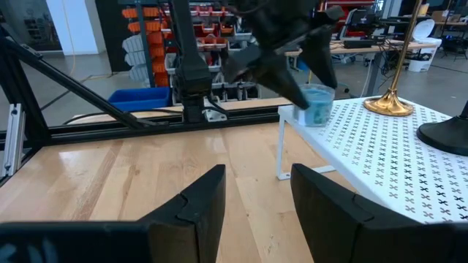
Say how far the tool tip is from the black holder located at (x=444, y=135). Give it in meters. No need to be exact. Answer in JSON. Answer: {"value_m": 0.27}
